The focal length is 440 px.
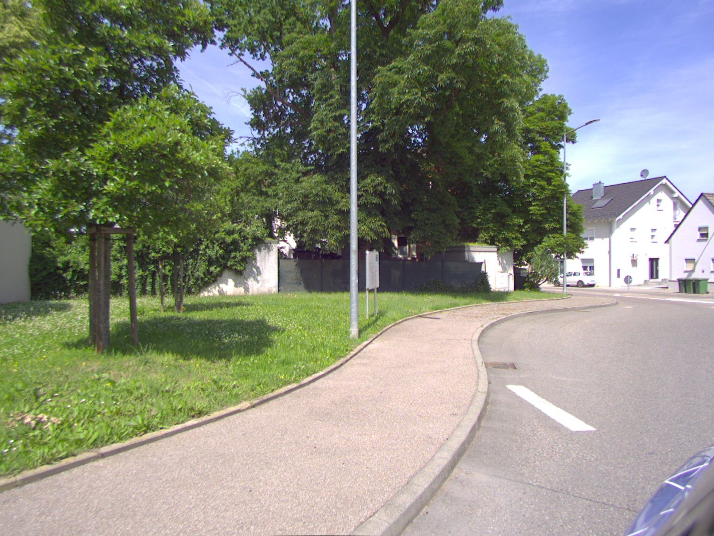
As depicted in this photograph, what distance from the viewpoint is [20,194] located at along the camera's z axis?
15.6 feet

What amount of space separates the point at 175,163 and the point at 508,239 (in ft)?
74.4

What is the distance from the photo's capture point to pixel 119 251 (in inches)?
669

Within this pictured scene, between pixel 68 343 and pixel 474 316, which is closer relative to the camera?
pixel 68 343

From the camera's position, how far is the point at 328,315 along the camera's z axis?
10.5 meters

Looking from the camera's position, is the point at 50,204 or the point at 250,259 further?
the point at 250,259

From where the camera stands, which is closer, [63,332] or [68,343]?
[68,343]

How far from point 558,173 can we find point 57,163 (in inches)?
982

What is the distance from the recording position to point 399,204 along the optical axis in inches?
699

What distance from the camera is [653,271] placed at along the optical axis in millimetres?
43313

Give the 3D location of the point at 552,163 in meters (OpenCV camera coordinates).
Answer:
(10.19, -5.26, 24.03)

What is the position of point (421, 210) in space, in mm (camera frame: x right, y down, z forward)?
(2844, -2455, 19839)

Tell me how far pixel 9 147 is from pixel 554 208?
79.5ft

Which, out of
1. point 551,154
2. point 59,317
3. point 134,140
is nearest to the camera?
point 134,140

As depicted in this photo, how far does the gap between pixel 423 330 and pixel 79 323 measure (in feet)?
22.9

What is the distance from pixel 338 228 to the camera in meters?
17.7

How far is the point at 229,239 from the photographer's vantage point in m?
17.7

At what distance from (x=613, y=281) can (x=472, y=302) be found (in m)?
31.1

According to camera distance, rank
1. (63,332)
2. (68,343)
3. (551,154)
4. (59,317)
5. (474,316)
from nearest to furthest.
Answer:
(68,343), (63,332), (59,317), (474,316), (551,154)

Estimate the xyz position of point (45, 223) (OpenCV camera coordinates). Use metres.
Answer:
(-3.45, -0.47, 4.65)

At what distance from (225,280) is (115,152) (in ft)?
45.8

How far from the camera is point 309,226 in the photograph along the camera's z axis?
17104mm

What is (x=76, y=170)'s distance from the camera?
15.2ft
